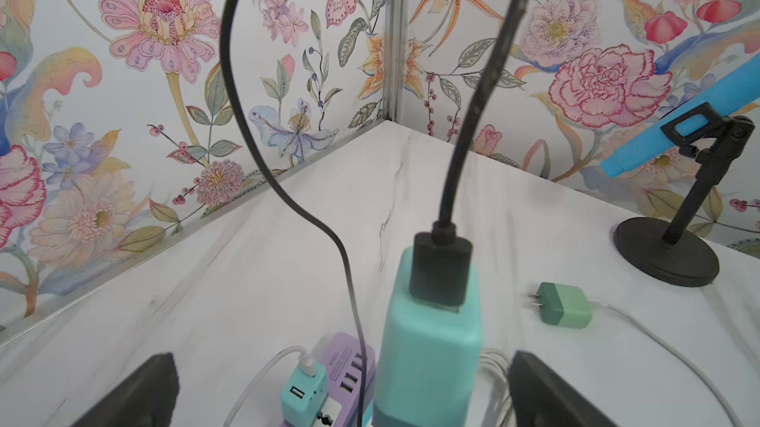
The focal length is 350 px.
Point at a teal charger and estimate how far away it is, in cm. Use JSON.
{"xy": [432, 335], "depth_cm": 9.1}
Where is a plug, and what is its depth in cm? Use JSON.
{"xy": [306, 388], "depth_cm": 28.5}
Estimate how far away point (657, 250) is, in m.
0.465
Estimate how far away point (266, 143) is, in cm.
64.9
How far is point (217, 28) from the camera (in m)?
0.511
